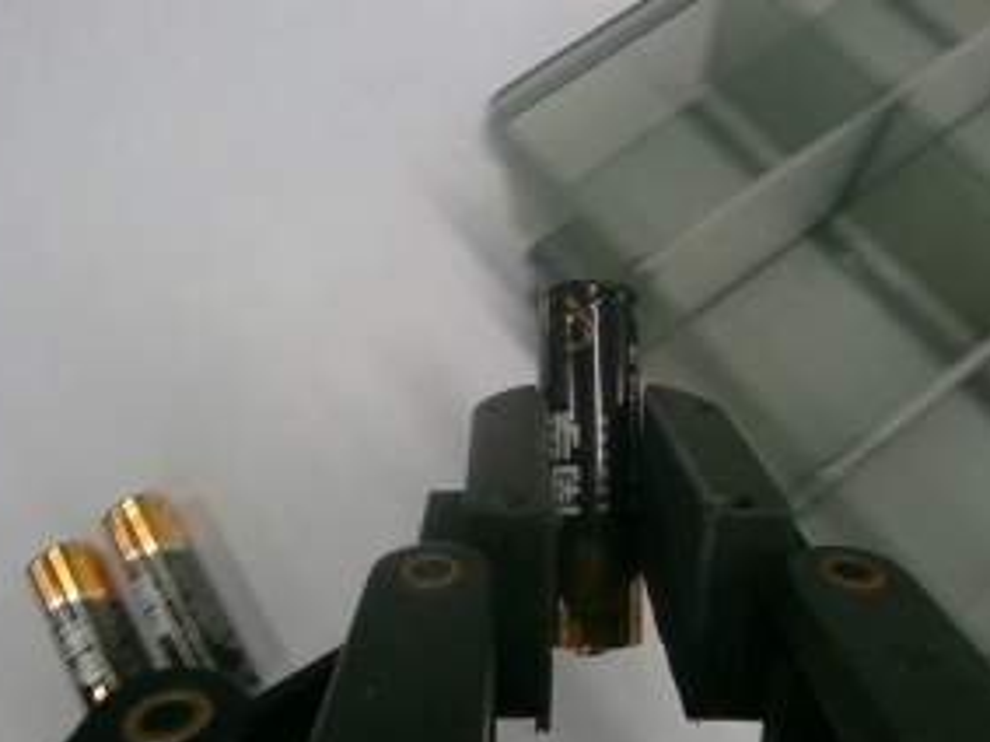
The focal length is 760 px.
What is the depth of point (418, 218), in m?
0.194
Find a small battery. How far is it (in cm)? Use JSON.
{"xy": [173, 596], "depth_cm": 15.5}
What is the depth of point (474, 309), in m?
0.185
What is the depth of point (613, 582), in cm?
9.0
